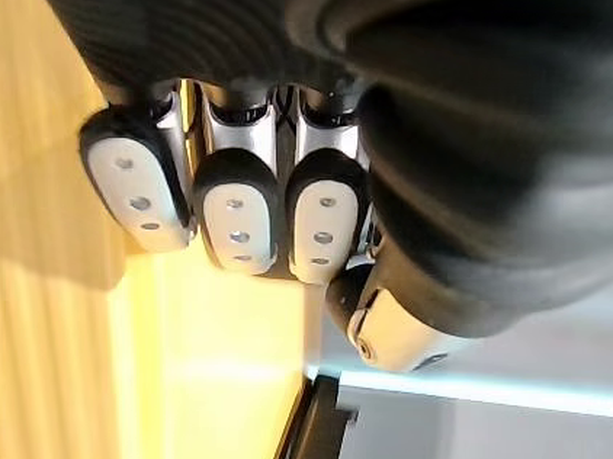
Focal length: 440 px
(1) Pixel (x=391, y=221) and pixel (x=472, y=455): distance? I need it in m. Tell me briefly.
Solution: Around 0.771 meters, point to point.
(2) Pixel (x=234, y=423) and pixel (x=349, y=116): distance? I need it in m. Tell me briefly.
Solution: Around 0.168 meters.
(3) which of pixel (x=391, y=221) and pixel (x=472, y=455) does the camera see from farther away
Answer in a sentence.
Solution: My answer is pixel (x=472, y=455).
(4) As seen in the photo, which lies farther from the camera: pixel (x=225, y=70) or pixel (x=349, y=116)? Answer in a sentence.
Solution: Pixel (x=349, y=116) is more distant.
(5) Let me know the depth of pixel (x=54, y=326). I need it in m. Tell me briefly.
Solution: Close to 0.131 meters.
(6) How far does the camera sit from pixel (x=234, y=423)? I need it in m. Tell me briefly.
Solution: Maybe 0.212 meters.
(7) Estimate the distance between the camera and pixel (x=385, y=355). I need it in m. Tell me briefly.
Solution: Around 0.101 meters.
